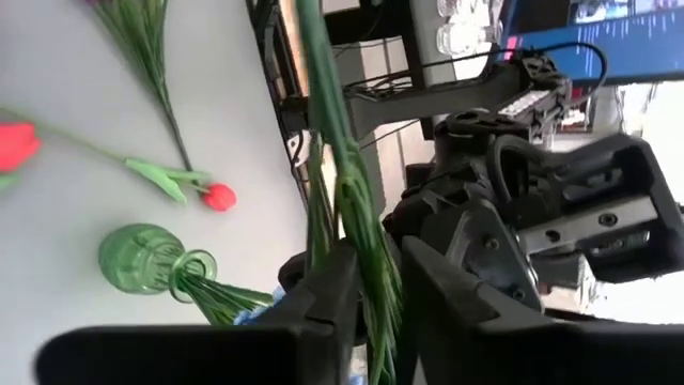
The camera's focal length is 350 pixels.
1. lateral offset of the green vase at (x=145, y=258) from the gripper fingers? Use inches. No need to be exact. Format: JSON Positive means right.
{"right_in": -8}
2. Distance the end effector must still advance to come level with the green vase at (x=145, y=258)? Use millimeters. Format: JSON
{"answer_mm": 203}
